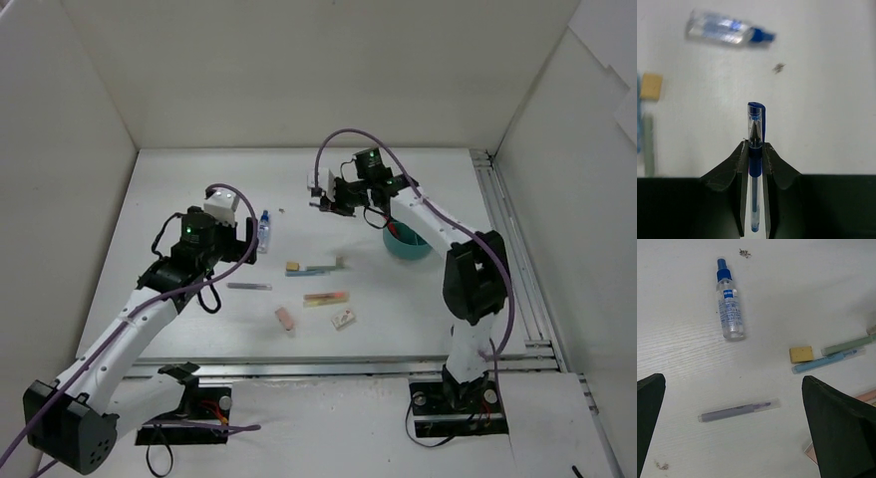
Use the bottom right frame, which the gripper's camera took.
Query: Can you estimate how long the tan cube near column 802, row 353 is? Reply in plain English.
Result: At its longest, the tan cube near column 802, row 353 measures roughly 1.4 in.
Query: Planning a pinch grasp: is the tan cube near column 802, row 353 narrower than the 0.4 in finger gap?
Result: No.
